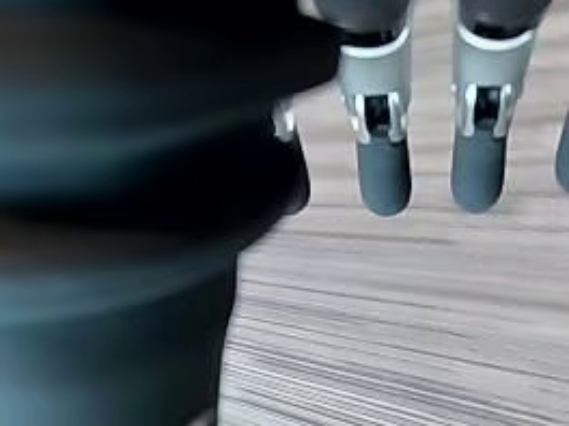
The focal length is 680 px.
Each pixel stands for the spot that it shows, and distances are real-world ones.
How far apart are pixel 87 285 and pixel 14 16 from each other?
0.02 m

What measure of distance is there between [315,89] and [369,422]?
0.77 meters

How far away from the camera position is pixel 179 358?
64 mm

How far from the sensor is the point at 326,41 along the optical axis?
0.07 m

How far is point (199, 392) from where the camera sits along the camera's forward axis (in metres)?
0.07

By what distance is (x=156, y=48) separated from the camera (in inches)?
2.20

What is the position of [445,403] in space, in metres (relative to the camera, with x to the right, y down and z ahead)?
(0.183, 0.215, 0.735)

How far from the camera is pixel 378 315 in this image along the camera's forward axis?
0.85 metres

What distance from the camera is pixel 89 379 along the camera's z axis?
0.185ft

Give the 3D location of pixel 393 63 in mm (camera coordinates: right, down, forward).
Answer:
(21, -28, 135)

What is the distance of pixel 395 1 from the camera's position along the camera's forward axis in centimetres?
10.4

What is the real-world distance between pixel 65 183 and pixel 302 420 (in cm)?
84.9

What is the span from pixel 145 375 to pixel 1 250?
0.049ft

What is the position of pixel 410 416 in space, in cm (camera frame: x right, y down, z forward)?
(14.8, 23.7, 75.9)

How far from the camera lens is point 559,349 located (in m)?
0.67

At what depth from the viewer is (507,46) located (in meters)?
0.14
